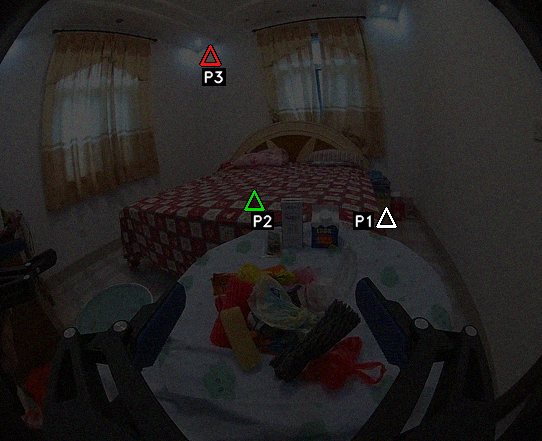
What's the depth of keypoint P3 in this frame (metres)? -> 2.54
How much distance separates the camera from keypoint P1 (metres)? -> 2.14
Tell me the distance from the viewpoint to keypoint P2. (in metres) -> 1.00
